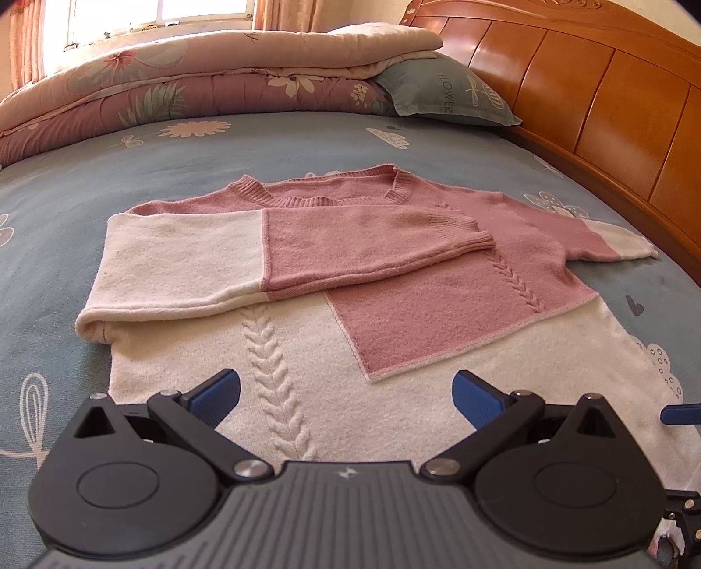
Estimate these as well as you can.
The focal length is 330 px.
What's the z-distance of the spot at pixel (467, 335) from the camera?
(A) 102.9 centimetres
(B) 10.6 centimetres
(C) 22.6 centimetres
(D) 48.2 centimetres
(C) 22.6 centimetres
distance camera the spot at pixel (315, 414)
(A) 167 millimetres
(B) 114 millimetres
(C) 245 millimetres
(A) 167 millimetres
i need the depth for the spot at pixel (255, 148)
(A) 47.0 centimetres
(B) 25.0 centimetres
(A) 47.0 centimetres
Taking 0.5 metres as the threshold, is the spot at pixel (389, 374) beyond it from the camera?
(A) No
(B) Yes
(A) No
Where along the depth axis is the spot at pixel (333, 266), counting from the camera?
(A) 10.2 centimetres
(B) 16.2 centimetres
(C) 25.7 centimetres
(C) 25.7 centimetres
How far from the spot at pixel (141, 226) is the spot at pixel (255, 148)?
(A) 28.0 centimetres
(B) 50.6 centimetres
(A) 28.0 centimetres
